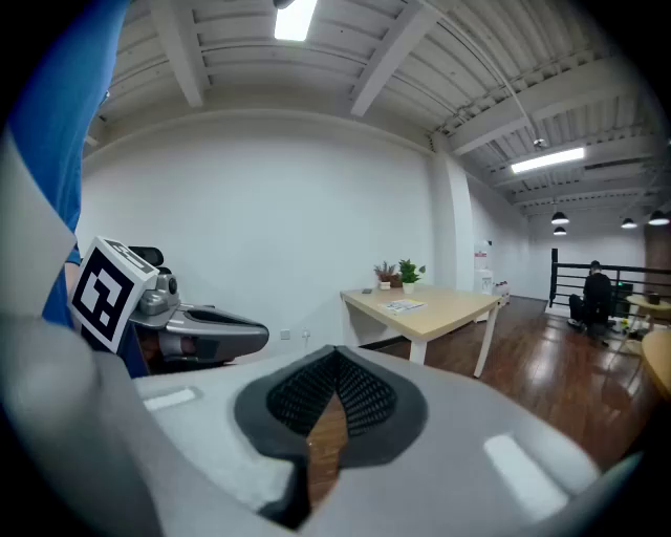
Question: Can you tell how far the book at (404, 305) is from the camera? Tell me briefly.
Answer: Looks like 3.0 ft.

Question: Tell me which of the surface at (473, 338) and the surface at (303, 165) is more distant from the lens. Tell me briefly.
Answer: Looks like the surface at (473, 338).

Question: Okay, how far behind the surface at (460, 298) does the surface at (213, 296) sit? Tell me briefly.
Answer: Something like 0.5 ft.

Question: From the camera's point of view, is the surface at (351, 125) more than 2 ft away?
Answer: Yep.

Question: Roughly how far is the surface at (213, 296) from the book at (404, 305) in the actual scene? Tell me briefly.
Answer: Just about 5.0 ft.

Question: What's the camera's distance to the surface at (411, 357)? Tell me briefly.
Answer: 2.2 ft from the camera.

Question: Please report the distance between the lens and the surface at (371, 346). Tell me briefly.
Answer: The camera is 5.6 ft from the surface at (371, 346).

